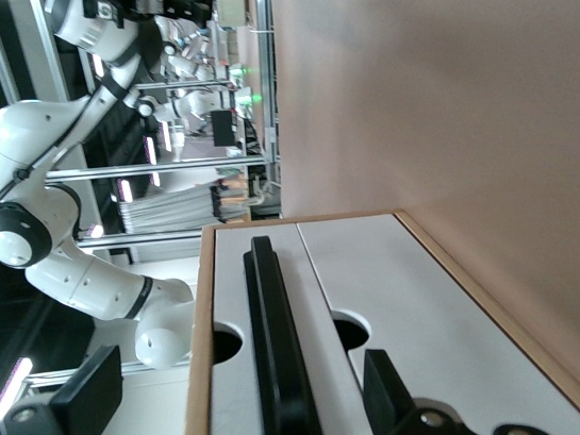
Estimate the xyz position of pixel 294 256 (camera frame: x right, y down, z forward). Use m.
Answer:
(0.003, 0.033, 0.348)

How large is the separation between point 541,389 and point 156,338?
0.657 m

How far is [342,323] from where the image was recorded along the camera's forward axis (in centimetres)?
28.6

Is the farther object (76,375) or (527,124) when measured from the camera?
(527,124)

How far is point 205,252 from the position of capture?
35.5cm

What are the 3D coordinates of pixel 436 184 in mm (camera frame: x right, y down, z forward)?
(126, -29, 359)

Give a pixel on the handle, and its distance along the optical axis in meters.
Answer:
(277, 364), 0.200 meters

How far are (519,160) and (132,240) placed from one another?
1.474m

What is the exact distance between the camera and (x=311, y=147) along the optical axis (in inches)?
34.79

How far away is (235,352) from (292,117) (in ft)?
2.960

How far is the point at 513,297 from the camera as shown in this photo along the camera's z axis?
27.3 centimetres

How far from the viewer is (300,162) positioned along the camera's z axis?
3.389ft

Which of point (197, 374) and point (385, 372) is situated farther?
point (197, 374)

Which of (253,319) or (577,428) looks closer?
(577,428)

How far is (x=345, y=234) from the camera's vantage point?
382 mm

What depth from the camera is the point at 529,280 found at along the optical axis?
25.6 cm

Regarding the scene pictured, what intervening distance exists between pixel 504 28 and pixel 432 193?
0.491 feet

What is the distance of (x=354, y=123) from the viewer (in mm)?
565
